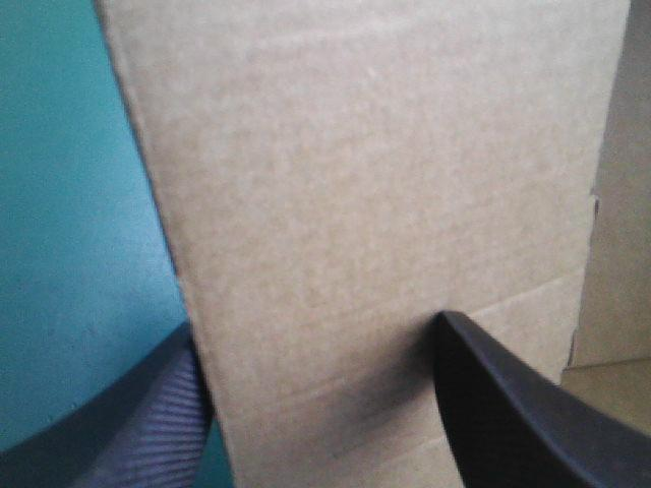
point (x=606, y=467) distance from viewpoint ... 2.4 inches
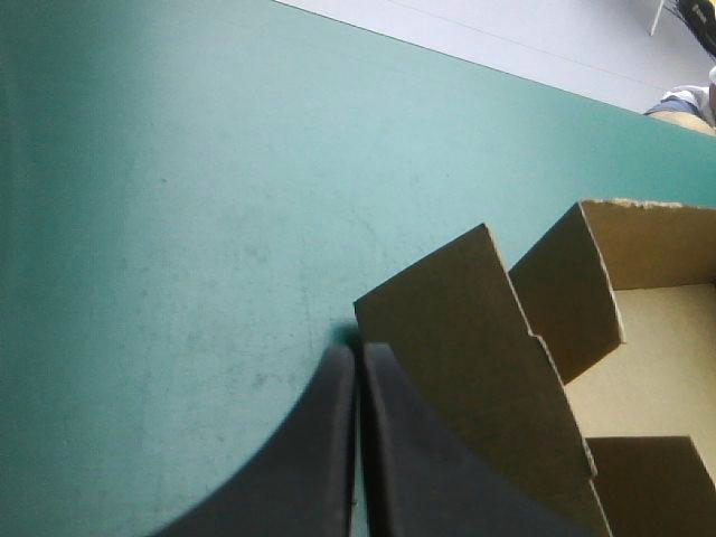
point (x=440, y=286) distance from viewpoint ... 10.8 inches
